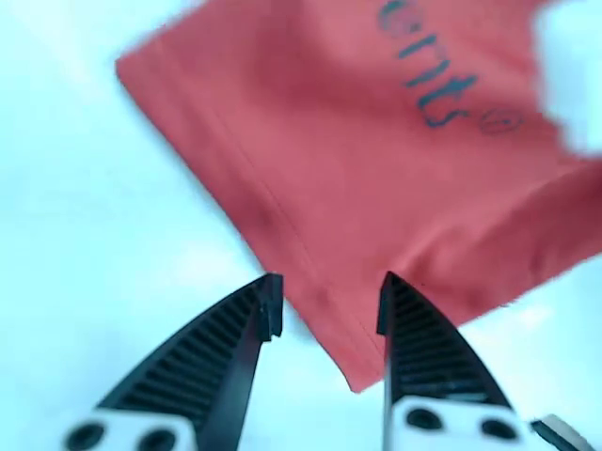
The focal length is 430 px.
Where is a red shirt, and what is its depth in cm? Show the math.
Location: (376, 141)
Endpoints: (234, 225), (533, 51)
Span in the image = √((533 - 234)² + (225 - 51)²) = 346 px
Physical span ≈ 12.1 cm
Depth = focal length · physical span / span in the image = 430 · 12.1 / 346 = 15.0 cm
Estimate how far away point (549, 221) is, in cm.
17.2
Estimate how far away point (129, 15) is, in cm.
13.3
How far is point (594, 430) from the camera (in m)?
0.220
